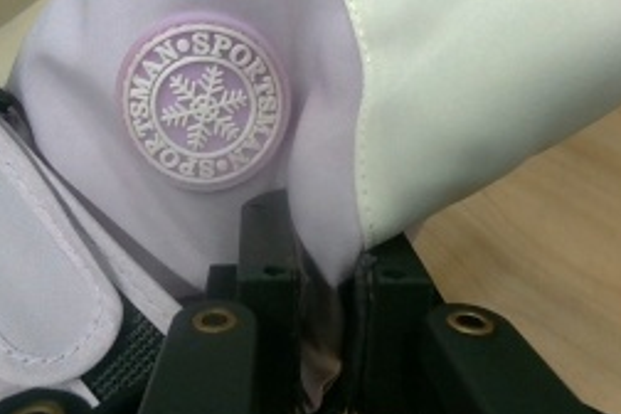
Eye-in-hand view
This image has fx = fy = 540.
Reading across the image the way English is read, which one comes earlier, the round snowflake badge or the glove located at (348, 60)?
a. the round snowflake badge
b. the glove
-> a
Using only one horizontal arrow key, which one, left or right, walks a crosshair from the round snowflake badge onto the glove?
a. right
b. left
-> a
